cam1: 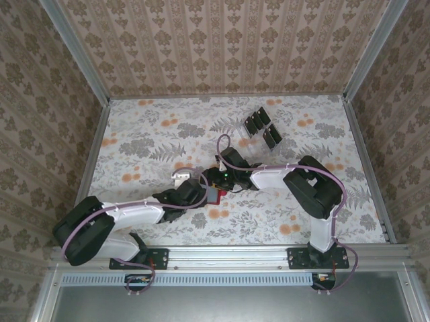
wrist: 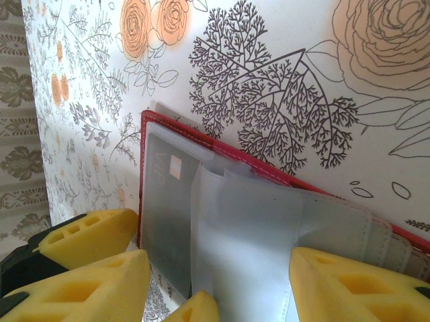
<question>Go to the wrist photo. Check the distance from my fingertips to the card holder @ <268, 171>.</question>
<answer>3.8 cm</answer>
